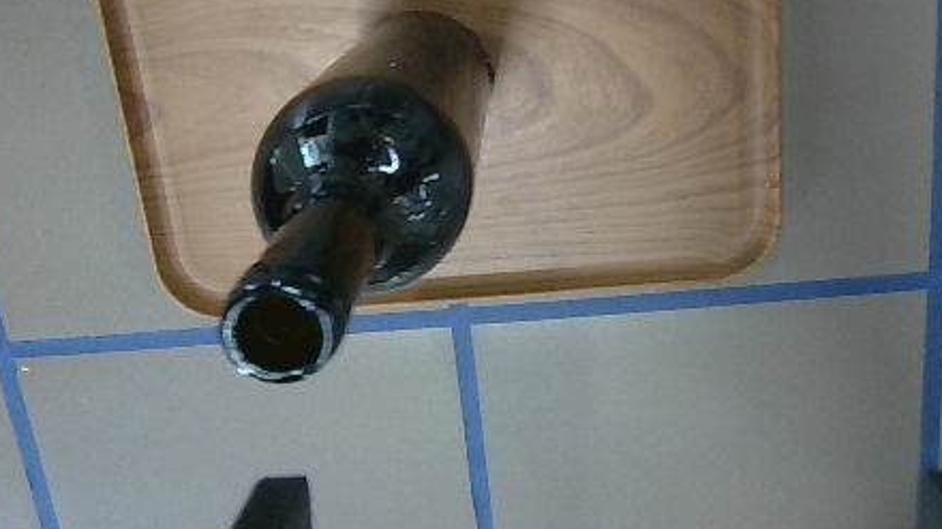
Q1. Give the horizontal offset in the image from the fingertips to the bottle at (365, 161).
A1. About 6.4 centimeters to the left.

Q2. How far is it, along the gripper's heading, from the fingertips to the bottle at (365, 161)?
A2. Something like 14.6 centimeters.

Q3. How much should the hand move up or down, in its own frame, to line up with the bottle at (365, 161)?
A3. Move the gripper 3.6 centimeters up.

